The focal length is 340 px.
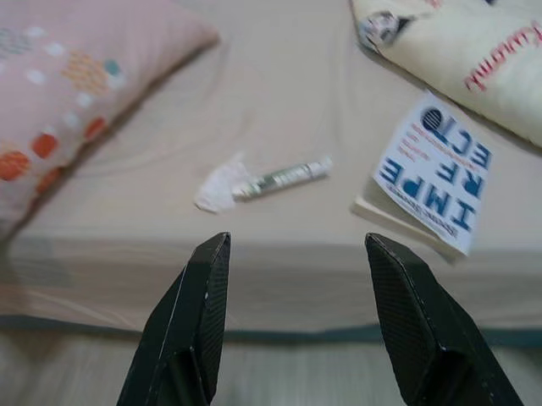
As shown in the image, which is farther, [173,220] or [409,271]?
[173,220]

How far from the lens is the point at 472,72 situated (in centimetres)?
56.1

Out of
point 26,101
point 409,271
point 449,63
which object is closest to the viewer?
point 409,271

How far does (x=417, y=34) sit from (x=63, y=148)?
60.5 centimetres

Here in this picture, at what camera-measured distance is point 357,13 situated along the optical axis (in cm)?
74.5

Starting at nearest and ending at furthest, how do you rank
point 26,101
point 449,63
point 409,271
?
1. point 409,271
2. point 26,101
3. point 449,63

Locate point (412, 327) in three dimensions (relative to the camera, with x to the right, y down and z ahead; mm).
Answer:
(31, 29, 76)

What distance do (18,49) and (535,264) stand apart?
29.03 inches

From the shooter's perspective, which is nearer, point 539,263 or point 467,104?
point 539,263

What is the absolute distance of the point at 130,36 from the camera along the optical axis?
556 mm

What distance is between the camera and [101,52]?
0.508 metres

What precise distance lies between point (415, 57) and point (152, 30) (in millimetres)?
471

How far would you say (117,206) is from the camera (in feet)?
1.576

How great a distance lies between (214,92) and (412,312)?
61.1cm

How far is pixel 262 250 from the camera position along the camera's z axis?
18.02 inches

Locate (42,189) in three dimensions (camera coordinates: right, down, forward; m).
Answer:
(-0.311, -0.015, 0.460)

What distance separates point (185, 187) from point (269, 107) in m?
0.216

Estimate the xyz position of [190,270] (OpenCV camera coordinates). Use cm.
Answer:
(-2.0, 1.7, 8.5)

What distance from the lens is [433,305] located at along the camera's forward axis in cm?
7.4

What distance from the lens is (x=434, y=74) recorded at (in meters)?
0.609

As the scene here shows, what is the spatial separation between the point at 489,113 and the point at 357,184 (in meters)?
0.274

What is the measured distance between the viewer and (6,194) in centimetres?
41.3

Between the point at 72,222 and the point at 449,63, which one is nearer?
the point at 72,222
